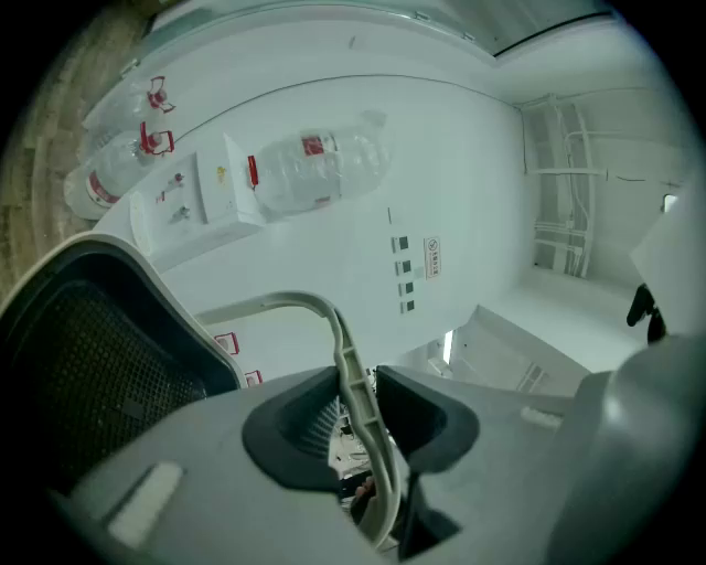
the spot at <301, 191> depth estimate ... 48.6 cm
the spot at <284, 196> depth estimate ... 49.5 cm
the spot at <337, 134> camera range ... 38.3 cm
